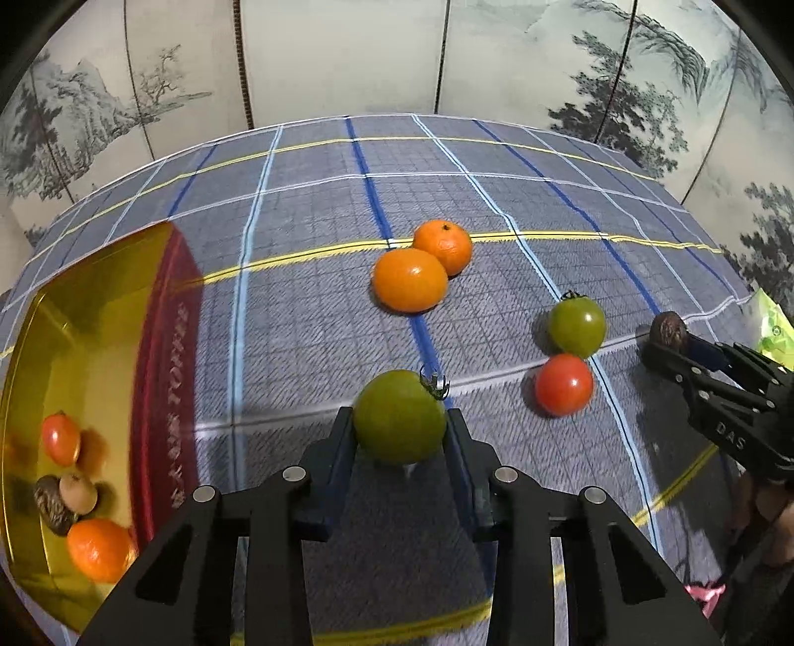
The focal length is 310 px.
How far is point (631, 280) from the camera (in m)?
0.208
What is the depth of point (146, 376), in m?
0.092
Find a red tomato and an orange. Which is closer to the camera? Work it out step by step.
Red tomato: at (563, 382), depth ≈ 12.5 cm
Orange: at (409, 279), depth ≈ 15.1 cm
Compare the depths: 12.5 < 15.1
Closer to the camera: red tomato
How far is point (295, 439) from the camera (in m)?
0.129
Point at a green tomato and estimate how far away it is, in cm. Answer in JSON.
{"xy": [577, 324], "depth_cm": 14.0}
